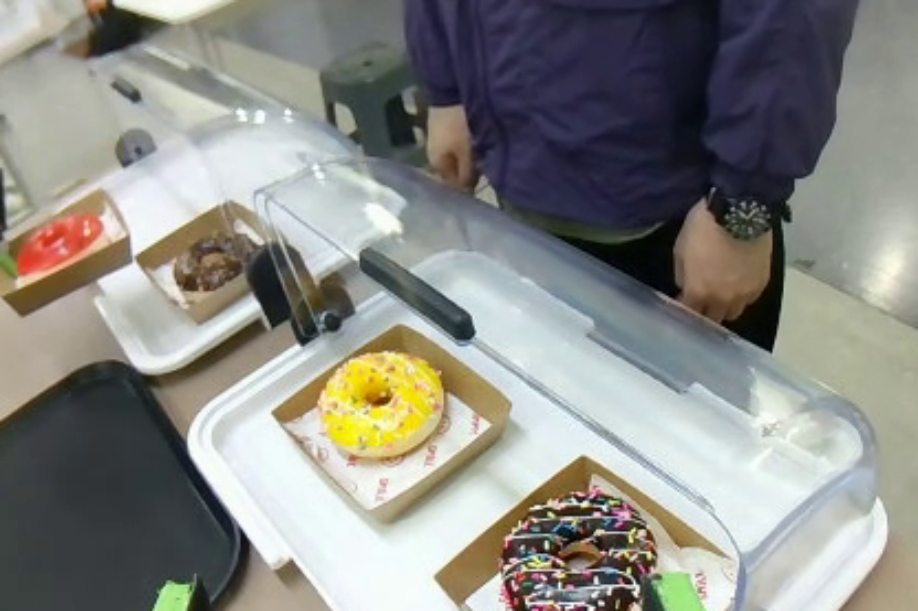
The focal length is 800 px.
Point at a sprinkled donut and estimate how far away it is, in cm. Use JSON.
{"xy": [596, 526], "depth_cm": 46.6}
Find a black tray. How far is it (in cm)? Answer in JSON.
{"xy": [76, 504], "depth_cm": 61.6}
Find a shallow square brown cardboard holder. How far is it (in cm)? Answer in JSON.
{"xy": [464, 382], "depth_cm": 60.5}
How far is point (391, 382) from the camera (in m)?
0.598
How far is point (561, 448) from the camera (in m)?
0.563
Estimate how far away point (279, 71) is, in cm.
340.2
